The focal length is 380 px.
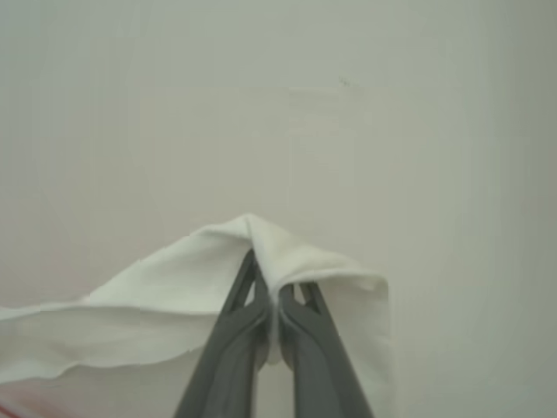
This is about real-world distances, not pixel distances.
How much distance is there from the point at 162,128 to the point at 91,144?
42mm

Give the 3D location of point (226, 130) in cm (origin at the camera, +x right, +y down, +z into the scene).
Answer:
(-3.0, -4.5, 22.7)

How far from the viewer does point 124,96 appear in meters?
0.228

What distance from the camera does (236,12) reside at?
0.750 ft

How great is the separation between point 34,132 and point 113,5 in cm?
8.6

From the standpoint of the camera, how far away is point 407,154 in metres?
0.222

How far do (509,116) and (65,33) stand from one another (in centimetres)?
26.0

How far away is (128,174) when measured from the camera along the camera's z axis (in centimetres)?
21.9

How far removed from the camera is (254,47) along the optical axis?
229mm

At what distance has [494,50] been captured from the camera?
22.0cm

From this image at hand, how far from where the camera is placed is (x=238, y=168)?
0.223 meters

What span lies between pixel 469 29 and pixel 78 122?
0.753ft

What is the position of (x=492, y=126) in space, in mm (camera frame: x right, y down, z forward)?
(124, -48, 220)

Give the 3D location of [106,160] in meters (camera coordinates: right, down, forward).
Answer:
(-0.097, -0.027, 0.222)

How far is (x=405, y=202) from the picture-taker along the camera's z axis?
219mm

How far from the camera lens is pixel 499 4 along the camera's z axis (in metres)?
0.213

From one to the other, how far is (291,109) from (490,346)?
0.619 ft
